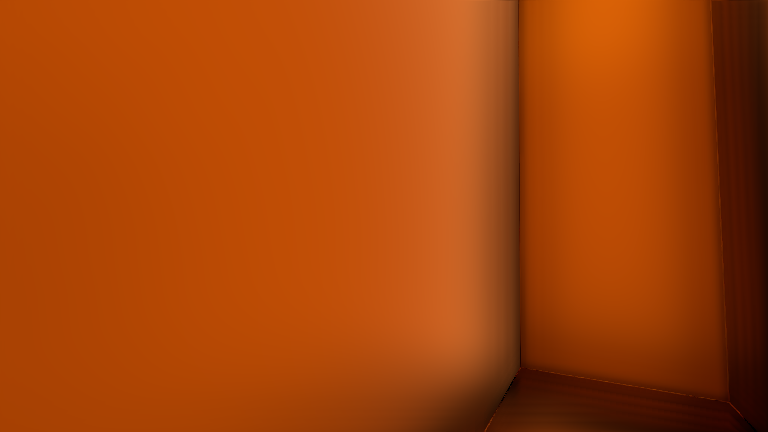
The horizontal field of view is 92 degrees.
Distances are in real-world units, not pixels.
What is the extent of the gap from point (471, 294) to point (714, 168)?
48.9 cm

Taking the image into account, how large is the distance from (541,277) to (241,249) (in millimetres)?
668

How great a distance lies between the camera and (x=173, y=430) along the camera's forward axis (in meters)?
0.12

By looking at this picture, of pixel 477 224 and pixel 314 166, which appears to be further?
pixel 477 224

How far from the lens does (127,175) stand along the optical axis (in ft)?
0.35

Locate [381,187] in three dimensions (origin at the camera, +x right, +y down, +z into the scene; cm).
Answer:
(-0.2, -1.8, 23.8)

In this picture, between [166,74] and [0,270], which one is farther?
[166,74]

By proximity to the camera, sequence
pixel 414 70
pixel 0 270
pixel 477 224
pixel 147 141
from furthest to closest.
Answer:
pixel 477 224 → pixel 414 70 → pixel 147 141 → pixel 0 270

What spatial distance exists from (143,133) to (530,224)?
703 mm

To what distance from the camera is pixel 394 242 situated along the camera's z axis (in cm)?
25.3

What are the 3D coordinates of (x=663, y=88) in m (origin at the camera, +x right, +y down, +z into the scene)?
(0.474, -0.216, 0.633)

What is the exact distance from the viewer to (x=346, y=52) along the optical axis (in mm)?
205

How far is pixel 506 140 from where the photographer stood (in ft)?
2.04

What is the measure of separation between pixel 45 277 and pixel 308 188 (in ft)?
0.33

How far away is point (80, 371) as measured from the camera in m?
0.10

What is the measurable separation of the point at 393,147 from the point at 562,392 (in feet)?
1.78

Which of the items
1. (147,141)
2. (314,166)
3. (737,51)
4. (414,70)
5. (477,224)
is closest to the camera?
(147,141)

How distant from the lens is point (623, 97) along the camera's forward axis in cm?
66.0

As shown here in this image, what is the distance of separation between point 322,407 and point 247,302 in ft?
0.25

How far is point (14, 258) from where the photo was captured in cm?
8.5

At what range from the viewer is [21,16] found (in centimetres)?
8.7

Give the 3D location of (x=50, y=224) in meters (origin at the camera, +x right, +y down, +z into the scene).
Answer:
(-0.081, 0.002, 0.091)

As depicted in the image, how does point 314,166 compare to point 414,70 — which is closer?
point 314,166
